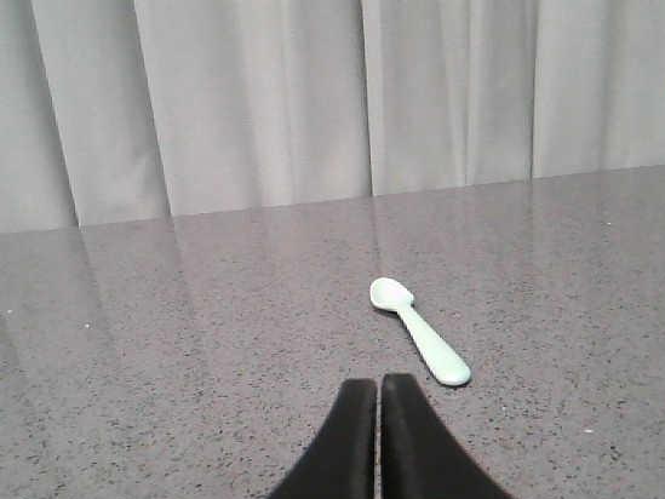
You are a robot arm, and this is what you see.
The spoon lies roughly 35.1 cm from the fingertips.
